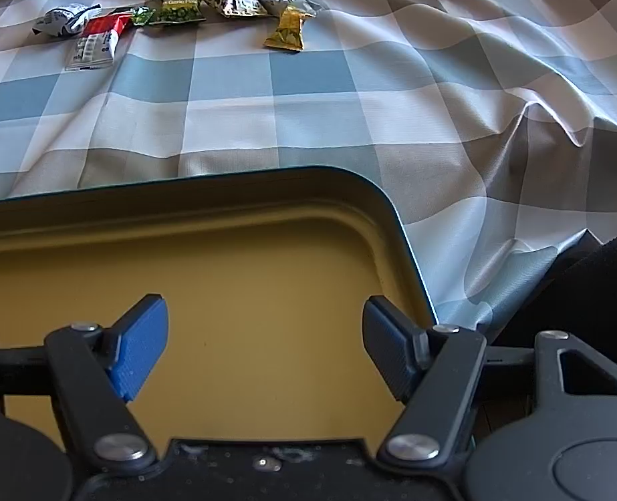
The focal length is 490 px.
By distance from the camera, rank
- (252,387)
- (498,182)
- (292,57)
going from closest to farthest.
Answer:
(252,387) → (498,182) → (292,57)

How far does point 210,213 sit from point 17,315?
119mm

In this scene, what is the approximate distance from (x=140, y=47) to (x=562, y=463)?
43.2 cm

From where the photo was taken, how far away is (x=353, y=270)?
0.252 metres

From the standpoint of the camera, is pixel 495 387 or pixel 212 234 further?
pixel 212 234

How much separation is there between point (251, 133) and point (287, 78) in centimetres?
7.3

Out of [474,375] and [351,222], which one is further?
[351,222]

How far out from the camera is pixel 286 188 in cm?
25.6

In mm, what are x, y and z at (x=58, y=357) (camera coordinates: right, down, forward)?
(-43, 20, 78)

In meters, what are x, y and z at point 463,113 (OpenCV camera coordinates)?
(0.115, -0.097, 0.342)

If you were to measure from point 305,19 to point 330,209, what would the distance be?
0.719 ft

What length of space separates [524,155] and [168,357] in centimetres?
26.3

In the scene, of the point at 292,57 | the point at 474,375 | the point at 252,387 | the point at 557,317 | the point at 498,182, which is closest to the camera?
the point at 474,375

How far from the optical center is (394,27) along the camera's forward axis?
42.4 centimetres

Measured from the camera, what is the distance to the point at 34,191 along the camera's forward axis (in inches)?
10.79

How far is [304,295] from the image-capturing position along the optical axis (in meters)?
0.244

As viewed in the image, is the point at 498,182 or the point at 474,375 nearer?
the point at 474,375

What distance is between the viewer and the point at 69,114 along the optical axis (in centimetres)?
34.0

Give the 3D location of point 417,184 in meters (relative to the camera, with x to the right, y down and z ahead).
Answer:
(0.068, -0.040, 0.305)

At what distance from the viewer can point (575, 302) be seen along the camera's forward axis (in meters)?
0.248

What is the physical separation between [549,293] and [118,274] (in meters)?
0.239

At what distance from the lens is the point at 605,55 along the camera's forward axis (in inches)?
16.09

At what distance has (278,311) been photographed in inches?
9.40
